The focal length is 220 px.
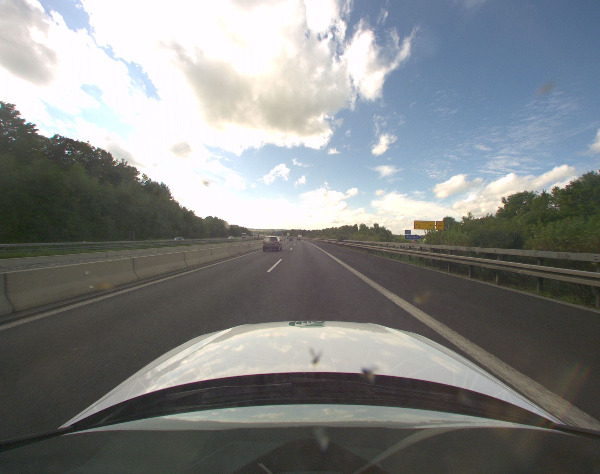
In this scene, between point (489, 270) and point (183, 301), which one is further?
point (489, 270)

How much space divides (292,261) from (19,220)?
41544 millimetres

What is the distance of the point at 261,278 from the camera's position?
8.59 metres

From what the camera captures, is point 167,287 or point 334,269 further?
point 334,269

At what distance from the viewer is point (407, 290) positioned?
6376 millimetres

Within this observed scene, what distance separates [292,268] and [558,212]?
155 feet

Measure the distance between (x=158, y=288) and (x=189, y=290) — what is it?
1193mm

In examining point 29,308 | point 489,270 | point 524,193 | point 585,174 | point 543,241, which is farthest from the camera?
point 524,193

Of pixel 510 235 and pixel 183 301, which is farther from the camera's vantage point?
pixel 510 235

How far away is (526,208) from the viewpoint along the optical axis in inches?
1781

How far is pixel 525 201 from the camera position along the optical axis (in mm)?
48164

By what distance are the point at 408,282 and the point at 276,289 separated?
14.4ft

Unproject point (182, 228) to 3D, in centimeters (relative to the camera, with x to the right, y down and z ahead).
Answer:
(-4140, -241, 7667)

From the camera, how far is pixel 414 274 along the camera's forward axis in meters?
8.94

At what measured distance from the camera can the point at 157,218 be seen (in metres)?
61.1

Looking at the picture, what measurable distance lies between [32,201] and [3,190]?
9.29ft

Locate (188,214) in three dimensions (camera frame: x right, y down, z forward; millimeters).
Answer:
(-41294, -7520, 79956)

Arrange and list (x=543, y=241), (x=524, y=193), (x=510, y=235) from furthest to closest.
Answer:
(x=524, y=193)
(x=510, y=235)
(x=543, y=241)

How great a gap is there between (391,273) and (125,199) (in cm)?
5804

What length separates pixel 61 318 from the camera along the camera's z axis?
4.43 metres

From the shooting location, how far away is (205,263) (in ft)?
46.0

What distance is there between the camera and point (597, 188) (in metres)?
30.4

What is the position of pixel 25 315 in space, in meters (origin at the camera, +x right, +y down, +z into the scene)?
(-5.67, 1.60, 4.56)
